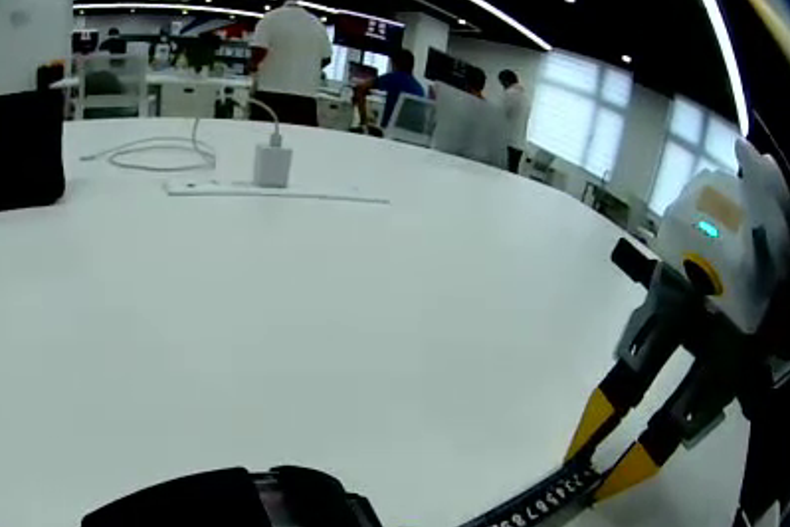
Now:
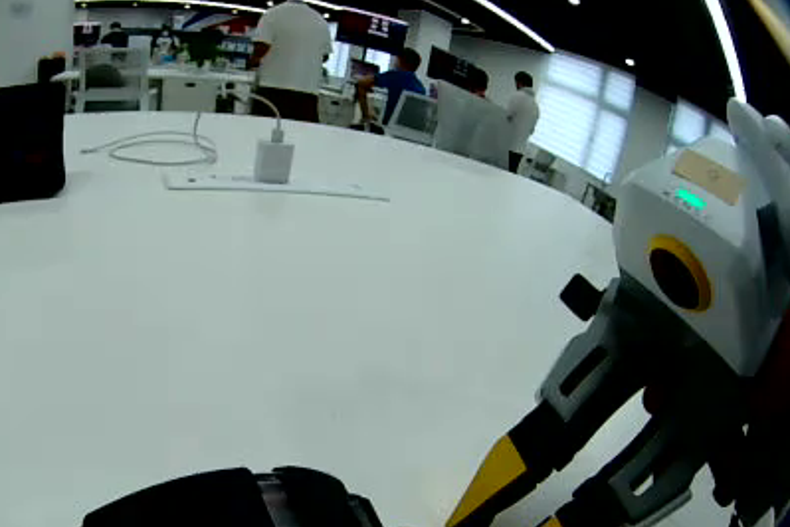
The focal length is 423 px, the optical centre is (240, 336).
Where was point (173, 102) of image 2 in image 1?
[172, 107]
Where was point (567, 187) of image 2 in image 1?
[566, 186]
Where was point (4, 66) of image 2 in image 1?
[3, 74]
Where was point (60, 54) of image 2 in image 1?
[59, 61]
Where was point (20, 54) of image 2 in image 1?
[19, 62]
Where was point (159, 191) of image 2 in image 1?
[160, 196]
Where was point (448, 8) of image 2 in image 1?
[445, 10]
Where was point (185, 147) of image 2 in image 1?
[184, 153]
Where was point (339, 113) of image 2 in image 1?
[338, 117]
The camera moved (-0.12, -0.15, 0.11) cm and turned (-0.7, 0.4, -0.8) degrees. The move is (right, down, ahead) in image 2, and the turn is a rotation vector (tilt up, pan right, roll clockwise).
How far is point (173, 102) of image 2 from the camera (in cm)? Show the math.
Same point in image 1: (172, 107)
Lens distortion: too large to triangulate
Depth by eye ≈ 277.9 cm
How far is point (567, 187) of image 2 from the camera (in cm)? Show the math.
Same point in image 1: (566, 186)
Lens distortion: too large to triangulate
Depth by eye ≈ 400.0 cm
